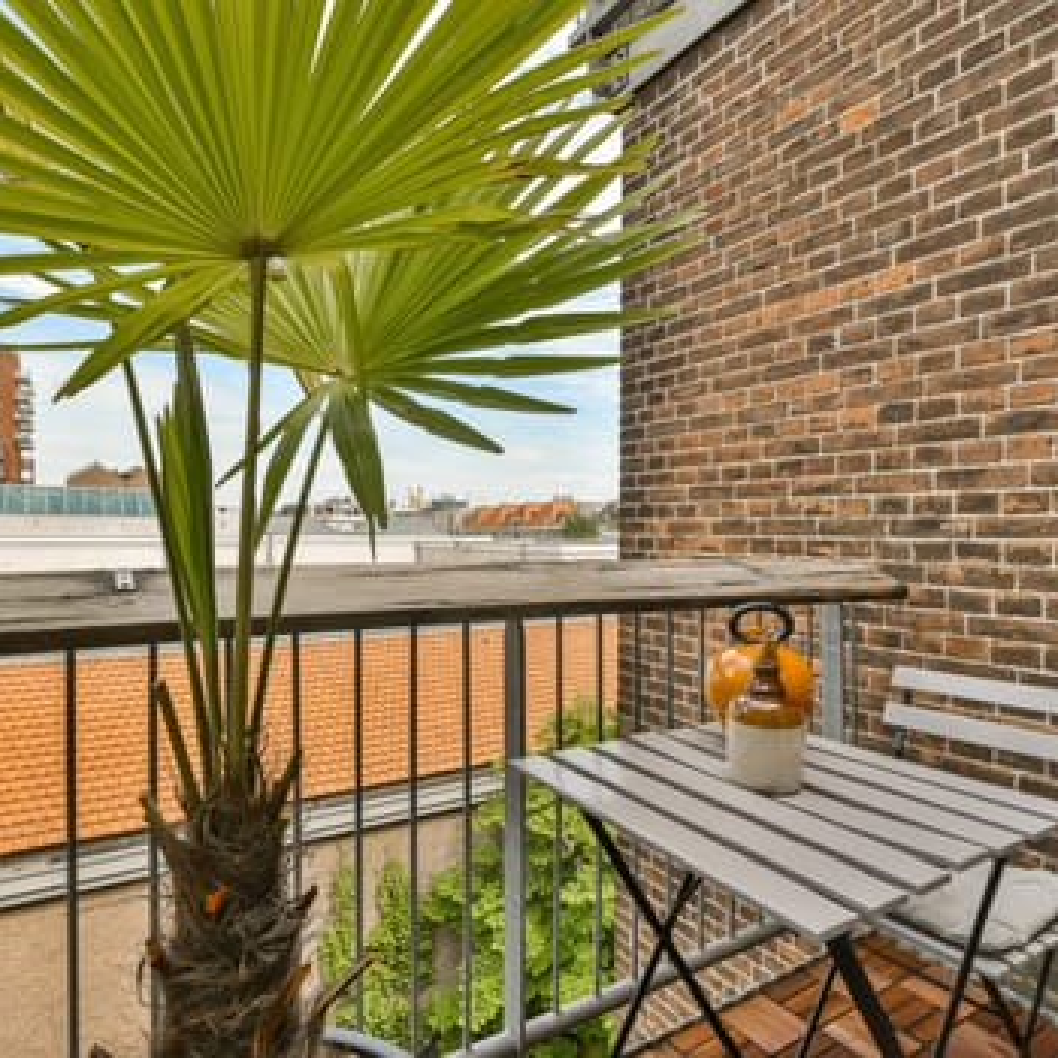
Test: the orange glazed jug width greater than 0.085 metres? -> yes
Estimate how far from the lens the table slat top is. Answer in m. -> approx. 1.31 metres
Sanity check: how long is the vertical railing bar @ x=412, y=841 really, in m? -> approx. 0.80 metres
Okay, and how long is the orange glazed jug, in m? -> approx. 0.32 metres
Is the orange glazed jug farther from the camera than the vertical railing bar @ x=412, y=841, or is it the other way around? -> the vertical railing bar
